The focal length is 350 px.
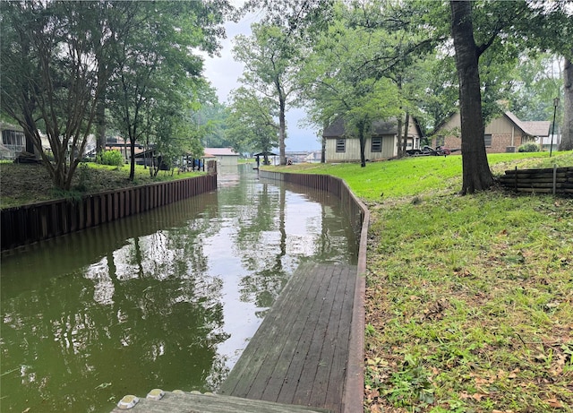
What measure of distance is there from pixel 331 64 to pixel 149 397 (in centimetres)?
2841

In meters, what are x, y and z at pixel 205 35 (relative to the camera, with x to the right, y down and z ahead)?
(-3.58, -7.56, 15.68)

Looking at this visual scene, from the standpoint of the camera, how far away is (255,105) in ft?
159

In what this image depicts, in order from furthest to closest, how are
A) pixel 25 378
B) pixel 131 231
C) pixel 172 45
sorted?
pixel 172 45
pixel 131 231
pixel 25 378

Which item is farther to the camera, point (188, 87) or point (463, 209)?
point (188, 87)

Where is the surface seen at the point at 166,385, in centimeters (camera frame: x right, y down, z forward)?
(-138, 206, 408)

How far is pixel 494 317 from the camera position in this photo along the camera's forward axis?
11.6 ft

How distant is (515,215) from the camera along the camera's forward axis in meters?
6.68

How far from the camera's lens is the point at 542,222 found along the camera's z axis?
621cm

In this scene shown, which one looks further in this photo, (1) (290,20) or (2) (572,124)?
(2) (572,124)

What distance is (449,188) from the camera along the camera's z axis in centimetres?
1152

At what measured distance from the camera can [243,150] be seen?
76000 mm

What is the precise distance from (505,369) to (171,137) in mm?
22270

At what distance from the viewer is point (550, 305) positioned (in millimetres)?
3604

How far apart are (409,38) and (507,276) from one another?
12.9 metres

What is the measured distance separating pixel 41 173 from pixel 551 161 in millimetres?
20197

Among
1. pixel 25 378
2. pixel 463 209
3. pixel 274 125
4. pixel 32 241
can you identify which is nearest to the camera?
pixel 25 378

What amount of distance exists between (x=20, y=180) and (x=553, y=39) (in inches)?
715

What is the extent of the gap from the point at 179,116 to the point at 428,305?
20.6 m

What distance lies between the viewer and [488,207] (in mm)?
7668

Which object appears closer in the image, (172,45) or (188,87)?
(172,45)

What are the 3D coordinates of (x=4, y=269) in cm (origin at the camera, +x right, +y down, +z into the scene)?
(-647, 144, 812)

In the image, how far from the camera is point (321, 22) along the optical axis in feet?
34.4
